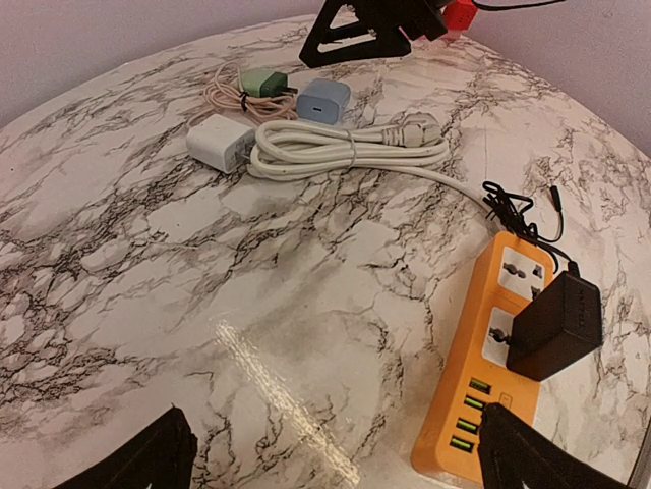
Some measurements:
**Is the gap between the camera and pixel column 531, row 261 smaller than 20 inches?**
yes

**Depth estimate for pixel column 526, row 179, please.**
12 inches

**distance from camera to pixel column 600, row 459?**
6 inches

**What's the range from the camera to pixel column 426, row 60?**
18 inches

**Is pixel column 46, row 251 farther from the camera than pixel column 60, row 392, or is it the other way around?**
pixel column 46, row 251

**Tell me the distance from the viewpoint to pixel column 251, row 256.**
9 inches

**How far apart, point to point, are pixel column 526, row 179 and pixel column 60, row 392?**
16 inches

